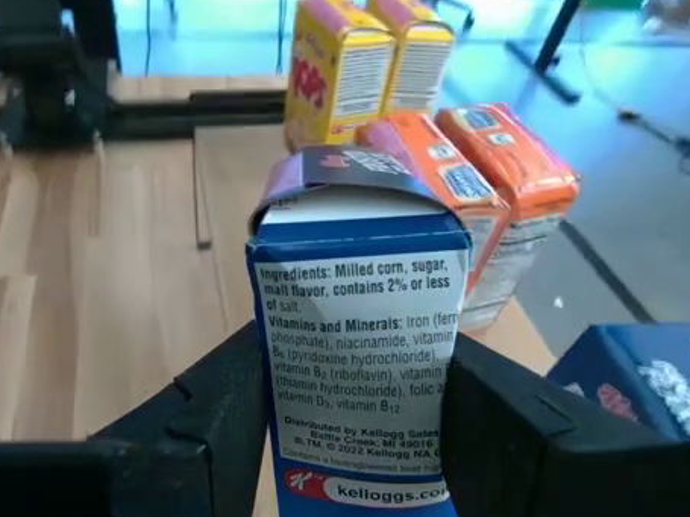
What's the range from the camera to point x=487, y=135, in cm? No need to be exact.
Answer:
25 cm
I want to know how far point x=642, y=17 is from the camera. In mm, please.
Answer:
4178 mm
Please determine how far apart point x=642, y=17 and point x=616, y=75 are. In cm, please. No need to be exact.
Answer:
135 cm
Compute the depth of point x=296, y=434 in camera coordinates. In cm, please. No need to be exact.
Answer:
9 cm
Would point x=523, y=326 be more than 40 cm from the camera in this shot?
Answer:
Nope
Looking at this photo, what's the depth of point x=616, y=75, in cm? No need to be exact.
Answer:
330 cm
